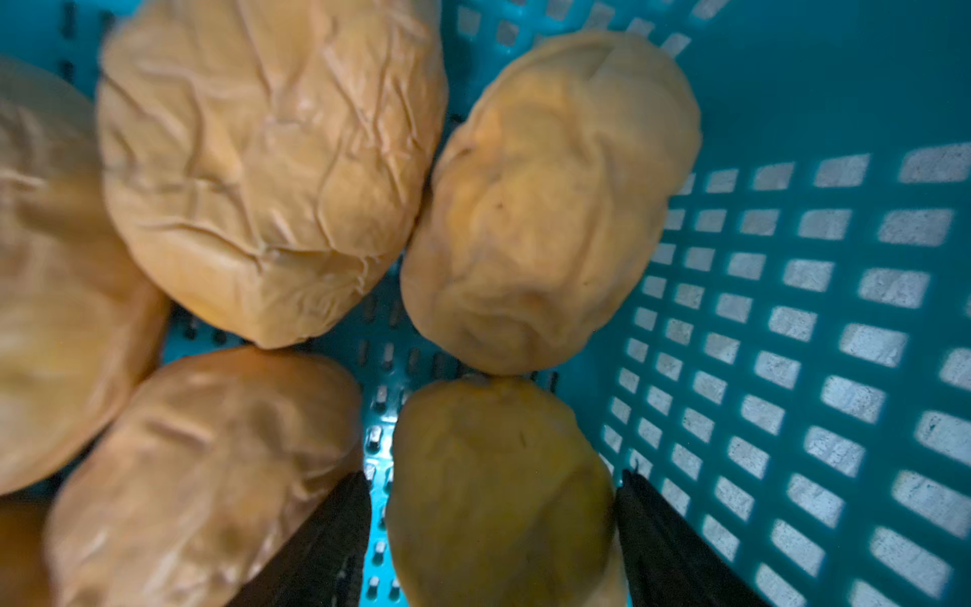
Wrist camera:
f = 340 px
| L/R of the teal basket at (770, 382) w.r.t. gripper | right |
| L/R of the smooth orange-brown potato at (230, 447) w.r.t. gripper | left |
